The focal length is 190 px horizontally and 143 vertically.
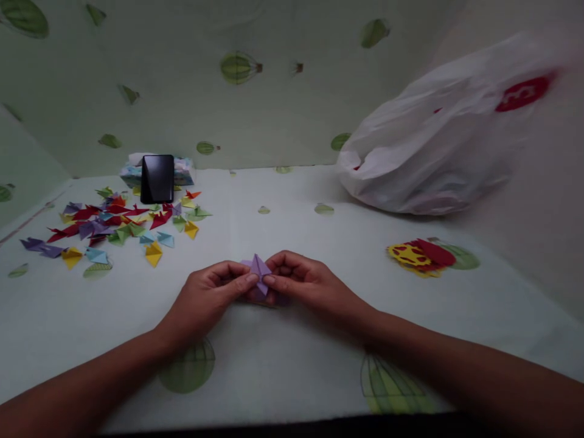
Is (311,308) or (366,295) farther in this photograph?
(366,295)

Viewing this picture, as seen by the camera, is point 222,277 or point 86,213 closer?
point 222,277

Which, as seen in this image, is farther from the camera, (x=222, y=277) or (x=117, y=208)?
(x=117, y=208)

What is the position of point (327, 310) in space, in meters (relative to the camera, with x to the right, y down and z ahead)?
(0.032, 0.117, 0.195)

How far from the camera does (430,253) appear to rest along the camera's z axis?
391 millimetres

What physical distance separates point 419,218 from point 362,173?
0.19 metres

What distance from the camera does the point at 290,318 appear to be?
9.85 inches

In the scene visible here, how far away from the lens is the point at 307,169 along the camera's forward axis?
0.62 metres

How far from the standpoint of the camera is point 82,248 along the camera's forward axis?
0.26 metres

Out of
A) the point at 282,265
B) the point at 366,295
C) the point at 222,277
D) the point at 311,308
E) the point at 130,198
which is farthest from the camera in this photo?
the point at 130,198

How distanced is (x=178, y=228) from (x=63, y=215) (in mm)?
267

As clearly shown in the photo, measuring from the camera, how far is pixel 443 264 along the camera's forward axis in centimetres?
38.0

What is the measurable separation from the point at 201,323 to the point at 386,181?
45.4 cm

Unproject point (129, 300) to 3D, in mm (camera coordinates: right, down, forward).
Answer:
(-225, 153, 214)

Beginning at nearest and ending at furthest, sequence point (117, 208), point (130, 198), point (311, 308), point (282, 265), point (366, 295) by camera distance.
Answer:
point (311, 308)
point (282, 265)
point (366, 295)
point (117, 208)
point (130, 198)

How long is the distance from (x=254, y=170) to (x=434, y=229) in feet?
1.52

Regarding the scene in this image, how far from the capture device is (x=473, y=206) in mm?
442

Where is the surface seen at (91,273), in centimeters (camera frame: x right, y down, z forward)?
(-32.7, 12.0, 23.6)

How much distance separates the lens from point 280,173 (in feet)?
1.91

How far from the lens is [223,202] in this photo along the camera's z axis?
433 millimetres

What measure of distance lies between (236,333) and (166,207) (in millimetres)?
349

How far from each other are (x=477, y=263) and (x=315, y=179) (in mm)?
381

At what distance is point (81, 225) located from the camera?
0.28 m
